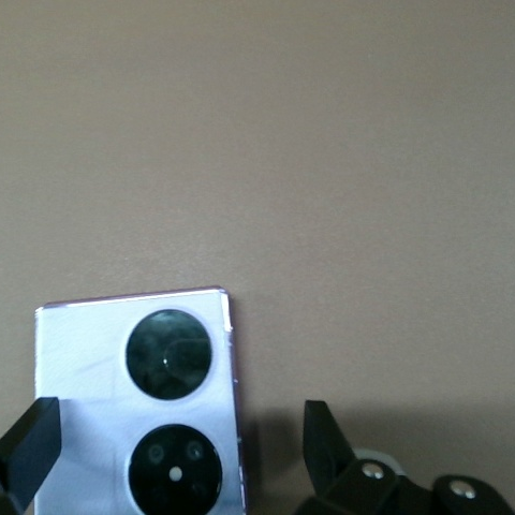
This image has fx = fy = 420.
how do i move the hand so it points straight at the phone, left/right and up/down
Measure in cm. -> Left: 1.7 cm and up: 2.1 cm.
